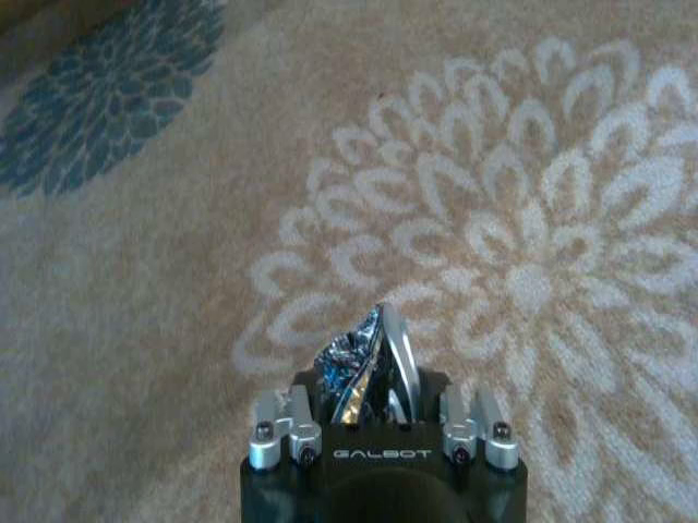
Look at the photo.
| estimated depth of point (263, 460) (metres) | 0.127 |
